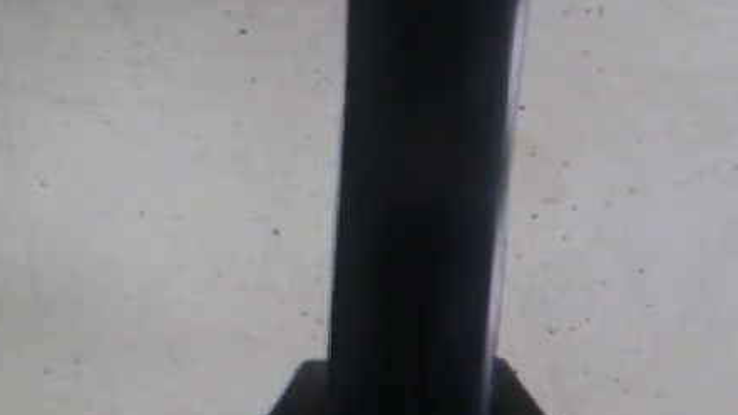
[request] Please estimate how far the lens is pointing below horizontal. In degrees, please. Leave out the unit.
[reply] 79
